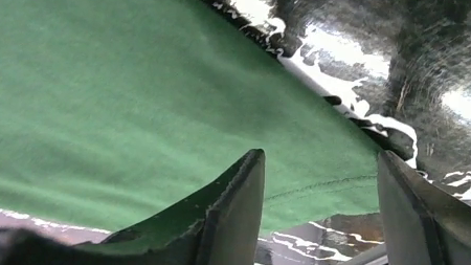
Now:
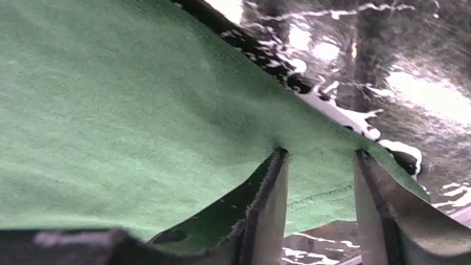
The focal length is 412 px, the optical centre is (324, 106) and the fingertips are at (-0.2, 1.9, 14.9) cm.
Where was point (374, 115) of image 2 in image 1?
[360, 84]
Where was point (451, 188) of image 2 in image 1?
[455, 176]
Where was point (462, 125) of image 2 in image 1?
[453, 100]
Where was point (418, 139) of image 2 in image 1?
[409, 115]
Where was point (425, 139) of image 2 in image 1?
[417, 116]
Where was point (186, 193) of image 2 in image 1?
[193, 171]
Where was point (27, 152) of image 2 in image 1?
[55, 117]
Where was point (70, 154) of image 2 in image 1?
[91, 122]
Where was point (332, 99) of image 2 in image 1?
[315, 63]
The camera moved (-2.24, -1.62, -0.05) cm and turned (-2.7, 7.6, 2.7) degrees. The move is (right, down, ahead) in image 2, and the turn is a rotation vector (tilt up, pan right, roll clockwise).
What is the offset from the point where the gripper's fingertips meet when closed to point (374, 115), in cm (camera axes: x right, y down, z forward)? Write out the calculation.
Match in image 1: (360, 84)
Lens distortion: small
Corrected for the turn = (360, 84) rotated by (2.7, -7.6, -2.7) degrees = (304, 64)
Shift in x = 304 − 374 = -70 px
Pixels from centre = 304 − 324 = -20 px
Depth = (focal length × move right − pixels from centre × move ahead) ÷ shift = (412 × (-2.24) − (-20) × (-0.05)) ÷ (-70) = (-922.88 − 1) ÷ (-70) = -923.88 ÷ (-70) = 13.2 cm
Right of the camera = (x − centre x) × depth ÷ focal length = (374 − 324) × 13.2 ÷ 412 = 1.6 cm
Down from the camera = (y − centre y) × depth ÷ focal length = (115 − 106) × 13.2 ÷ 412 = 0.3 cm
From the fingertips = (right, down, depth) − fingertips = (1.6, 0.3, 13.2) − (-0.2, 1.9, 14.9) = (1.8, -1.6, -1.7) cm
Between the fingers? no
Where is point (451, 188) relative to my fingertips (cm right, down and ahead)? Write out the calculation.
Match in image 1: (455, 176)
Lens distortion: small
Corrected for the turn = (455, 176) rotated by (2.7, -7.6, -2.7) degrees = (399, 149)
Shift in x = 399 − 451 = -52 px
Pixels from centre = 399 − 324 = 75 px
Depth = (focal length × move right − pixels from centre × move ahead) ÷ shift = (412 × (-2.24) − 75 × (-0.05)) ÷ (-52) = (-922.88 − (-3.75)) ÷ (-52) = -919.13 ÷ (-52) = 17.7 cm
Right of the camera = (x − centre x) × depth ÷ focal length = (451 − 324) × 17.7 ÷ 412 = 5.5 cm
Down from the camera = (y − centre y) × depth ÷ focal length = (188 − 106) × 17.7 ÷ 412 = 3.5 cm
From the fingertips = (right, down, depth) − fingertips = (5.5, 3.5, 17.7) − (-0.2, 1.9, 14.9) = (5.7, 1.6, 2.8) cm
Between the fingers? no
